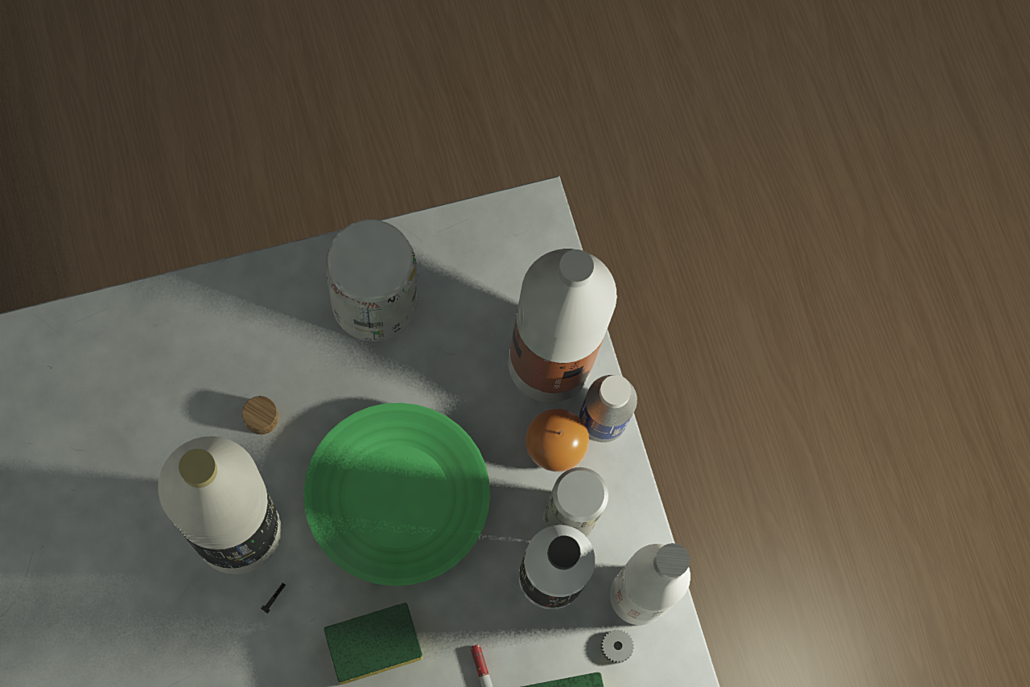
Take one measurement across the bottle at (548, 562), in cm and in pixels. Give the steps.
Actual size ≈ 6.4 cm
Opposite edges: (526, 552), (587, 582)
Apparent size = √((587 − 526)² + (582 − 552)²) = 68 px
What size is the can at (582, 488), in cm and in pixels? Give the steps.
Actual size ≈ 5.7 cm
Opposite edges: (568, 525), (590, 469)
Apparent size = √((590 − 568)² + (525 − 469)²) = 60 px
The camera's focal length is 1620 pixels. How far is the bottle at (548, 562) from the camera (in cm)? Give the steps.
Distance = focal length × actual size / apparent size = 1620 × 6.4 / 68 = 152.5 cm
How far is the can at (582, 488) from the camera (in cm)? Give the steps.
Distance = focal length × actual size / apparent size = 1620 × 5.7 / 60 = 153.9 cm
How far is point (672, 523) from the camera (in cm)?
231.3
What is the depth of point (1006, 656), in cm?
228.5
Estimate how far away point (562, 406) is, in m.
1.699
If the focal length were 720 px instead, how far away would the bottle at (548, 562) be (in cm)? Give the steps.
Distance = focal length × actual size / apparent size = 720 × 6.4 / 68 = 67.8 cm
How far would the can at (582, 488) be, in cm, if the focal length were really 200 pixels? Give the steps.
Distance = focal length × actual size / apparent size = 200 × 5.7 / 60 = 19.0 cm
